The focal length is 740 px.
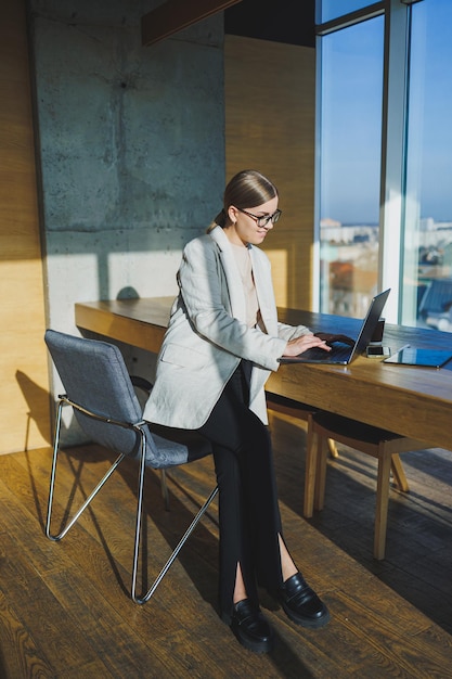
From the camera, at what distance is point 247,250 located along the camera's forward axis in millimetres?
2809

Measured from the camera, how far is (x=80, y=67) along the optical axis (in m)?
4.12

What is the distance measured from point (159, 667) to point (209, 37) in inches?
143

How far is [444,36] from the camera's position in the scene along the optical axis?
4355 mm

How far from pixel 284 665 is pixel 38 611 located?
90cm

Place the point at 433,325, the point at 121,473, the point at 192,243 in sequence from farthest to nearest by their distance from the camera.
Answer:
the point at 433,325 → the point at 121,473 → the point at 192,243

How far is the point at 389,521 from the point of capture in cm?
327

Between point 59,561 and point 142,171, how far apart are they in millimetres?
2380

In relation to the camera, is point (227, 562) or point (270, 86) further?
point (270, 86)

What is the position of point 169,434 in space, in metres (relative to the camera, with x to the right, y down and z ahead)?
(-0.22, 0.38, 2.92)

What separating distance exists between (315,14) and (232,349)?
3.45 metres

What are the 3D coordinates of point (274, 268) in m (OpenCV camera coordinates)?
(0.35, -0.51, 5.29)

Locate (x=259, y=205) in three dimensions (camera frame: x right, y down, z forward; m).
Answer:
(0.12, -0.47, 2.61)

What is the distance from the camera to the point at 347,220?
5172 mm

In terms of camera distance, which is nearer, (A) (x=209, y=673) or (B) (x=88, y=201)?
(A) (x=209, y=673)

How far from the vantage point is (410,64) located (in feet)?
15.0

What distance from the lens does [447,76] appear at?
14.4 ft

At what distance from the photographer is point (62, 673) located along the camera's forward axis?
7.30ft

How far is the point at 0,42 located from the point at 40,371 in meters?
1.85

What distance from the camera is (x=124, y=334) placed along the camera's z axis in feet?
12.6

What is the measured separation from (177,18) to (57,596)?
290 cm

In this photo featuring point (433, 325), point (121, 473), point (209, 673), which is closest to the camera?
point (209, 673)
